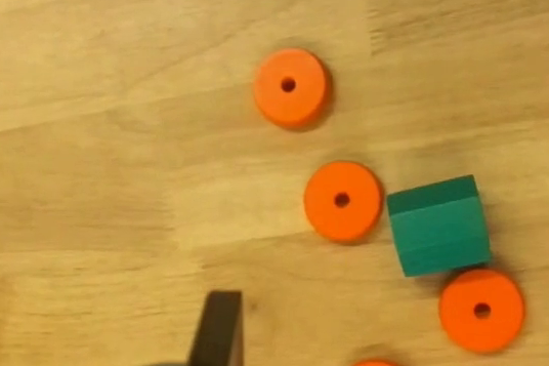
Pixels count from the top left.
> Tell me how wide the green block seen at <436, 211> is.
around 37 mm
> Tell me the distance from the viewpoint to the green block seen at <436, 211>.
around 310 mm
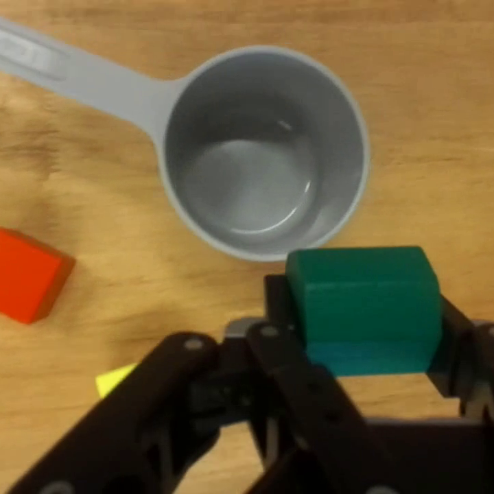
> Tell me the distance from the viewpoint to the green block seen at <366, 292>.
around 140 mm
